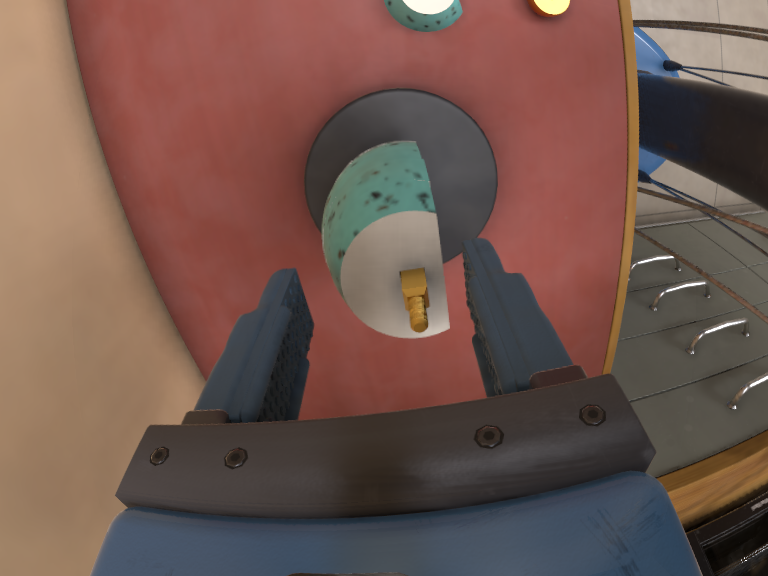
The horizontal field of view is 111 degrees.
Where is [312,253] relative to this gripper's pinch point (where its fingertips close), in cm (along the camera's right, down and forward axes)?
(-5.7, -2.7, 16.2)

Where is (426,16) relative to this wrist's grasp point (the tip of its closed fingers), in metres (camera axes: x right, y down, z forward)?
(0.027, -0.171, 0.058)

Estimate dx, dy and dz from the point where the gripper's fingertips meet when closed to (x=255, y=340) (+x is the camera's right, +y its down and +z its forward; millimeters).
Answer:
(-37, 16, -43)

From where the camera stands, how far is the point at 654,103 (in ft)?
1.831

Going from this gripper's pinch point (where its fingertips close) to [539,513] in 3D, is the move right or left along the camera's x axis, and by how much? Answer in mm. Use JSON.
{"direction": "right", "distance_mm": 21}

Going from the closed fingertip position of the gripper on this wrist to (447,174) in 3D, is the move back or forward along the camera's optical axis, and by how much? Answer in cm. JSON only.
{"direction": "forward", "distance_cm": 10.4}

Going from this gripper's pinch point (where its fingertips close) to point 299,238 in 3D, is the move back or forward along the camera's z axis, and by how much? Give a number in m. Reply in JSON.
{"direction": "forward", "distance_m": 0.155}

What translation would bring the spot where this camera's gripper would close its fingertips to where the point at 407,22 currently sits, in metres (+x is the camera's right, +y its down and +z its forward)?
(0.016, -0.174, 0.069)

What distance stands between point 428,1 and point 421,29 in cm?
2.4

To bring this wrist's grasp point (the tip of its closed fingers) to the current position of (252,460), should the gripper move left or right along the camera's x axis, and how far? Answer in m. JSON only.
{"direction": "left", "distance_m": 0.022}

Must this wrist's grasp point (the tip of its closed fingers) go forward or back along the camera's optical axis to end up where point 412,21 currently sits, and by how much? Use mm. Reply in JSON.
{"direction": "forward", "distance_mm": 66}

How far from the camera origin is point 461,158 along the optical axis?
0.253 meters

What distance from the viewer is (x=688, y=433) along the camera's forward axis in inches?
17.19

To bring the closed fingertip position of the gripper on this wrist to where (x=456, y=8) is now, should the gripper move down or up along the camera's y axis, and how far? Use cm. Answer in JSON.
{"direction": "up", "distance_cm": 18.1}

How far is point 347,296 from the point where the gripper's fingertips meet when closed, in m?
0.016

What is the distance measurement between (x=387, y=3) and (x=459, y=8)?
4.8 centimetres

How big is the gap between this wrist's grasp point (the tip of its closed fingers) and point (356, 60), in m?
0.178

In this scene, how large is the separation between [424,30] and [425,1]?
0.96 inches

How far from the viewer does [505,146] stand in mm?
270

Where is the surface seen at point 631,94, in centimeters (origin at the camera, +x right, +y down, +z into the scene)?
(19.2, -15.0, 24.2)
